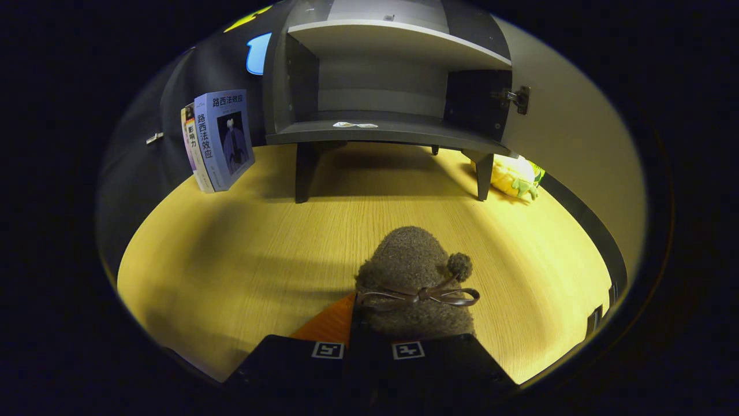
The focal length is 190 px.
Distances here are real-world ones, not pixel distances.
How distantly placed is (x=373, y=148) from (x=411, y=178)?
0.205 m

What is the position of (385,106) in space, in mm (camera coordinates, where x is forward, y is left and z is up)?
(408, -31, 322)

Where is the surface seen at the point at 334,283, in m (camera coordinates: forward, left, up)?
(0.174, 0.039, -0.078)

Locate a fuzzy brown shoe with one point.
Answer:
[413, 277]

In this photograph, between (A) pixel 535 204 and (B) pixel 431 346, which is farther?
(A) pixel 535 204

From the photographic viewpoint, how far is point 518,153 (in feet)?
0.663

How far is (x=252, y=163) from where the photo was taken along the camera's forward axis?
410mm

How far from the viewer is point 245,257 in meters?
0.186

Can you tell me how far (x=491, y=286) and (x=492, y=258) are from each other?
0.049 m

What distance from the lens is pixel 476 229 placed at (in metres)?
0.252

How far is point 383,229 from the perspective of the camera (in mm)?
243

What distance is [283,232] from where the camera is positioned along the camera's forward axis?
0.742ft

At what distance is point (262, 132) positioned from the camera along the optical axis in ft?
1.604

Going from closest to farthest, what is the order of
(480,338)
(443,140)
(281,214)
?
1. (480,338)
2. (443,140)
3. (281,214)

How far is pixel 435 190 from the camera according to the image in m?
0.335

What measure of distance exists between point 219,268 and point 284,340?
0.179 metres

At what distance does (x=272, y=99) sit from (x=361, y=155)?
0.316 metres

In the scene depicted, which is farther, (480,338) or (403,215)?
(403,215)
